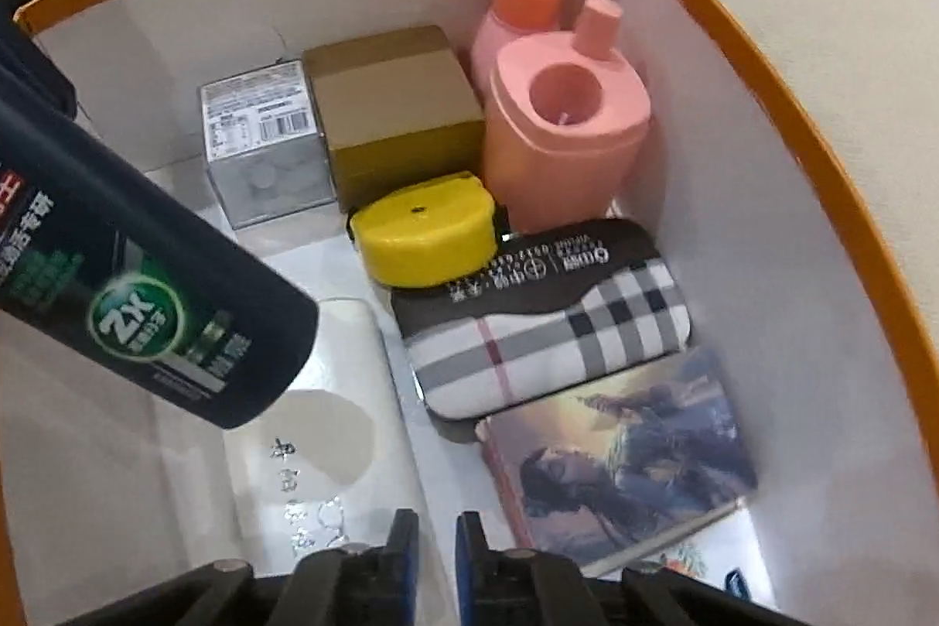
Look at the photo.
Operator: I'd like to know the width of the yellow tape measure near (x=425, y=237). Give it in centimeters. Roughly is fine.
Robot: About 5 cm.
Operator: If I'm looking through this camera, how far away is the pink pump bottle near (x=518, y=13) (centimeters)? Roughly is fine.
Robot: About 17 cm.
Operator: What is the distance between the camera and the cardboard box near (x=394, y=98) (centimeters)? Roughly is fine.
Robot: About 19 cm.
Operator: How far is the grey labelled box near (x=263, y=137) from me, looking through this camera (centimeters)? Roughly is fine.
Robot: About 19 cm.
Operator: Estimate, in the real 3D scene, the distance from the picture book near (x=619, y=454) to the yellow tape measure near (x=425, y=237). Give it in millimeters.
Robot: About 92 mm.
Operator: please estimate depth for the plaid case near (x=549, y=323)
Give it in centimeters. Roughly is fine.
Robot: About 19 cm.
